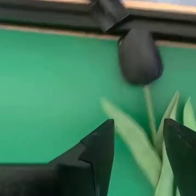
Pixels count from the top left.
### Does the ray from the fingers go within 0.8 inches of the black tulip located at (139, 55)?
no

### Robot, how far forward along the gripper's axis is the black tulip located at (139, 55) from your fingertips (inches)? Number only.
1.9

